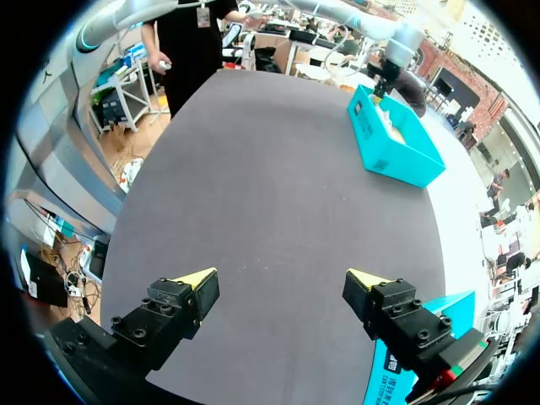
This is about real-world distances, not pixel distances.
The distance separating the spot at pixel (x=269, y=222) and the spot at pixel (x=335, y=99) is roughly 0.666 m.
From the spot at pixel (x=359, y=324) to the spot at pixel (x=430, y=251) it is 0.347 m.
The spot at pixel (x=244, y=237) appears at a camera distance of 0.344 m.
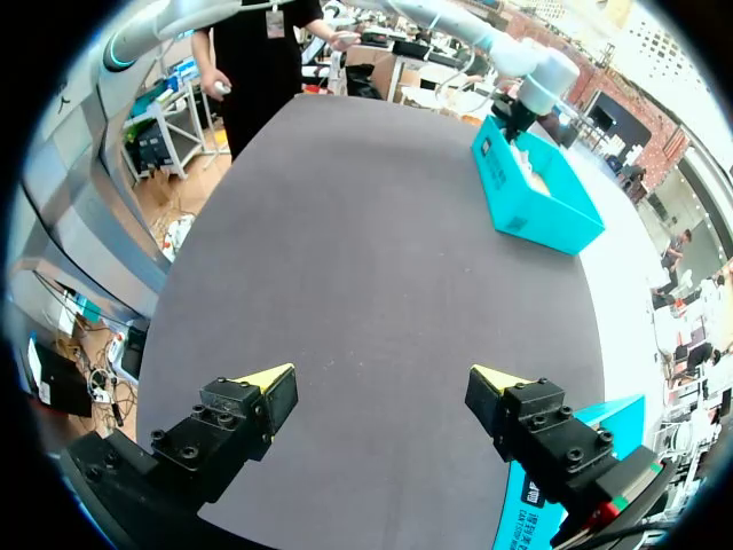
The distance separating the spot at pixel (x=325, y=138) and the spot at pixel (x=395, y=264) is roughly 0.421 m.
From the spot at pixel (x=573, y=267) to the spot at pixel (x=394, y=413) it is 0.584 m.
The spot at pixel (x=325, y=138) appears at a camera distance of 0.551 m.
